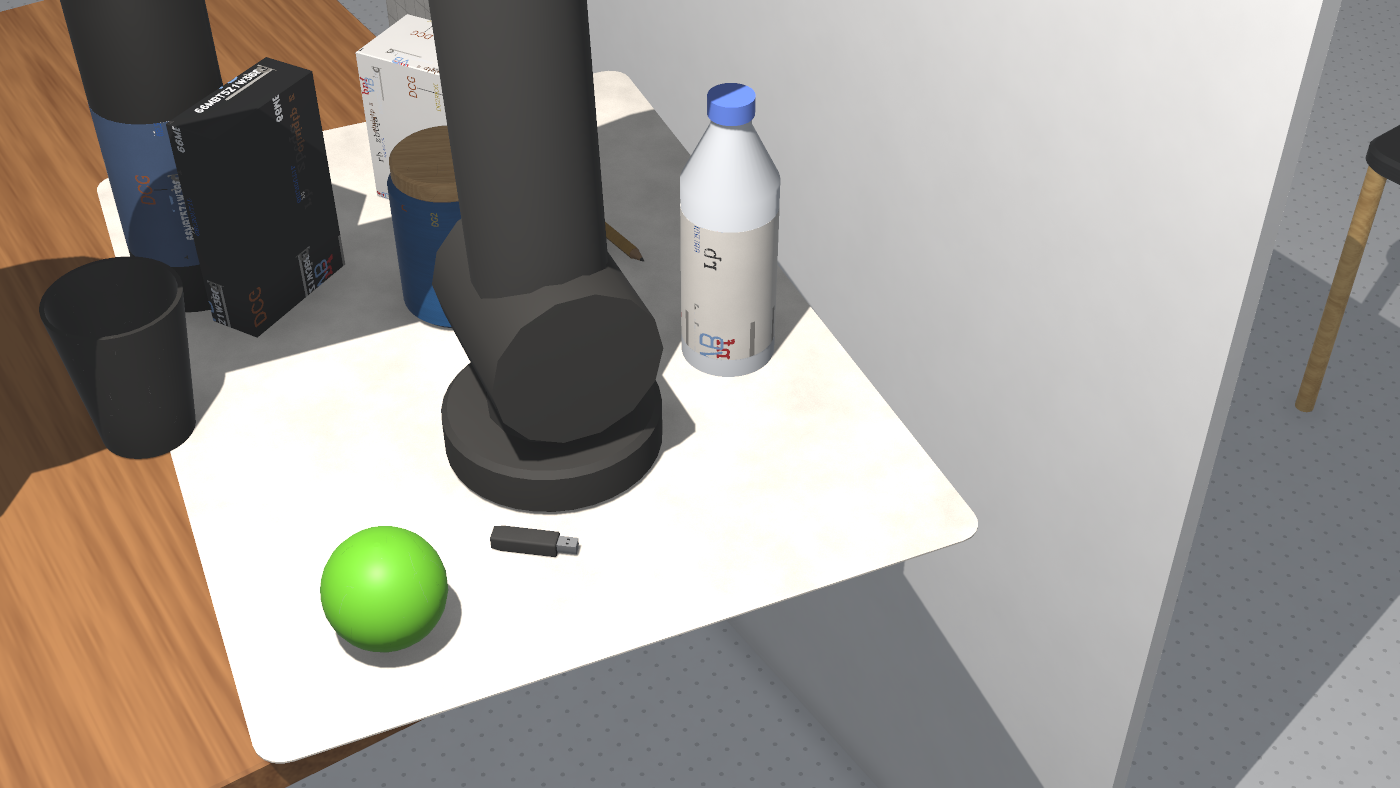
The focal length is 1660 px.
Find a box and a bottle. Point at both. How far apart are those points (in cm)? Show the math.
Box: at (258, 194), depth ≈ 111.2 cm
Bottle: at (729, 241), depth ≈ 105.6 cm
Offset in the image plane ≈ 31.7 cm
Depth offset = 111.2 − 105.6 = 5.6 cm
Total distance = √(offset in the image plane² + depth offset²) = √(31.7² + 5.6²) = 32.2 cm
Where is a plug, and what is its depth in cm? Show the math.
Position in the image: (532, 541)
Opposite edges: (490, 536), (578, 546)
Size in the image = √((578 − 490)² + (546 − 536)²) = 89 px
True size ≈ 5.4 cm
Depth = focal length × true size ÷ size in the image = 1660 × 5.4 ÷ 89 = 100.7 cm
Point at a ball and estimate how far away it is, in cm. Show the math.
Position in the image: (384, 589)
Opposite edges: (320, 589), (447, 589)
Size in the image = 447 − 320 = 127 px
True size ≈ 6.9 cm
Depth = focal length × true size ÷ size in the image = 1660 × 6.9 ÷ 127 = 90.2 cm
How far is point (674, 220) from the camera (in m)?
1.271
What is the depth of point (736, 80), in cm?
167.6
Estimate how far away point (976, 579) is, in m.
1.640
